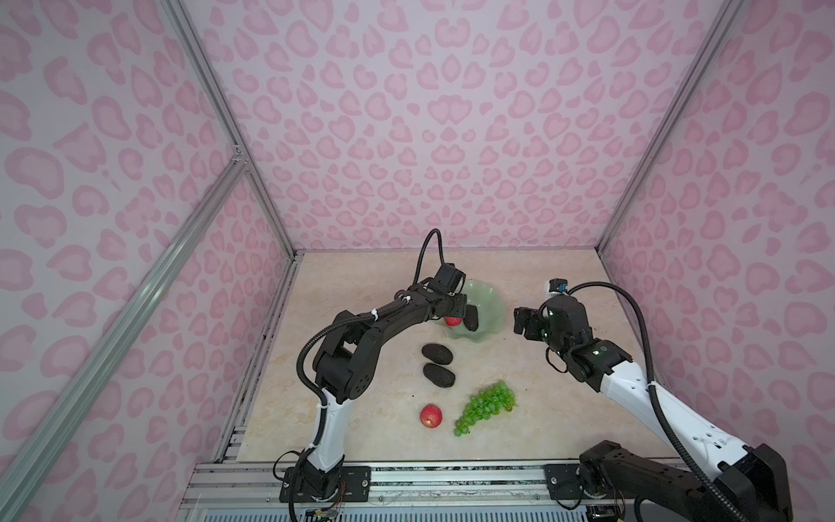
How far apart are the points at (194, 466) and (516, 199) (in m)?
1.164
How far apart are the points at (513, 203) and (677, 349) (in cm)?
64.6
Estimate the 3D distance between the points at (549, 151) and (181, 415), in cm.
117.9
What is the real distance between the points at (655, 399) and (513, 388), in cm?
45.0
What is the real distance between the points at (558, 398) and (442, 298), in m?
0.444
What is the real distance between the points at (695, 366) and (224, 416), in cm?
126.8
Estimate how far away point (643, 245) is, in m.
1.045
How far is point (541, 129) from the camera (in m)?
0.933
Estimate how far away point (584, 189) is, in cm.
107.3
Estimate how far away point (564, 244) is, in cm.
126.2
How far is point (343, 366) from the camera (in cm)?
54.3
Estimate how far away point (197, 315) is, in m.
0.793
